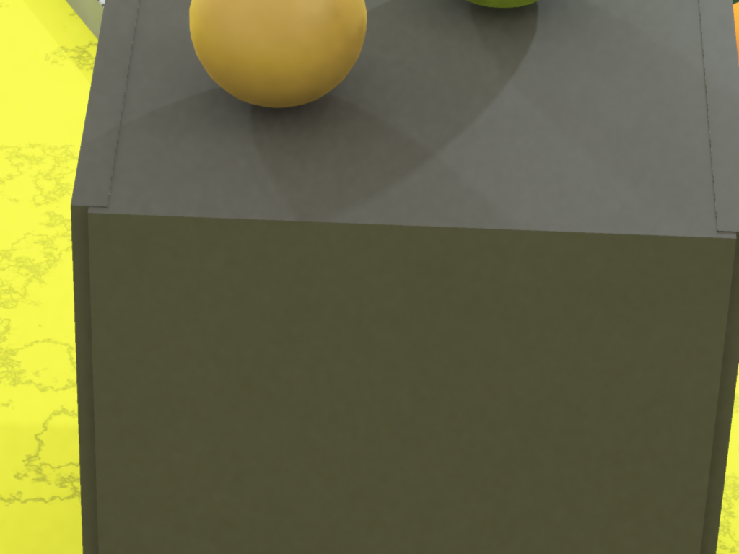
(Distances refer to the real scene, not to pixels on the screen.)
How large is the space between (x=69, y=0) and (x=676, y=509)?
2.366 feet

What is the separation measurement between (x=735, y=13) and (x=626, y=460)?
0.591 m

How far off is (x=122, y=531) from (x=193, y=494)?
0.115 ft

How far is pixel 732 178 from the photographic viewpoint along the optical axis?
126.7 centimetres

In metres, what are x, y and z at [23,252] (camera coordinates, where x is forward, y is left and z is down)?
(1.756, 0.178, -0.013)

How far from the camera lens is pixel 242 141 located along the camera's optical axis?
1279 millimetres

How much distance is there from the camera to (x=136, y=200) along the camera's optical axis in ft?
4.094

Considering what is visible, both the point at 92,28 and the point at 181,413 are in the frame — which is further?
the point at 92,28

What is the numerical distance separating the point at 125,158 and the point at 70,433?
398mm

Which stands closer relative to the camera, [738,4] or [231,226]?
[231,226]

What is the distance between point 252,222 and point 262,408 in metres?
0.088

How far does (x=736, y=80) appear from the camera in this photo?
1318 mm

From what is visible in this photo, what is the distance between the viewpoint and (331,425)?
130.0 cm

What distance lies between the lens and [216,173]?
49.71 inches

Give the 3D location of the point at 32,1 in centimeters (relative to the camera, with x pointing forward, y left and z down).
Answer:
(193.9, 19.2, -15.6)

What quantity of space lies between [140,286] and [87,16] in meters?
0.673

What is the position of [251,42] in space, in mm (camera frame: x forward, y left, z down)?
(1254, 43, -86)

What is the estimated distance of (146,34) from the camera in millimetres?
1334

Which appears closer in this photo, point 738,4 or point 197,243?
point 197,243

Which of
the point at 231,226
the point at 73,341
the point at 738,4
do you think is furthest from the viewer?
the point at 738,4

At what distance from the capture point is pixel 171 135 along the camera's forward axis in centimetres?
128.1

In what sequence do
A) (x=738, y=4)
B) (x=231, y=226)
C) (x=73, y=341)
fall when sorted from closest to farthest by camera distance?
(x=231, y=226) → (x=73, y=341) → (x=738, y=4)

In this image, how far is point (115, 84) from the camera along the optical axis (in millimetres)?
1306
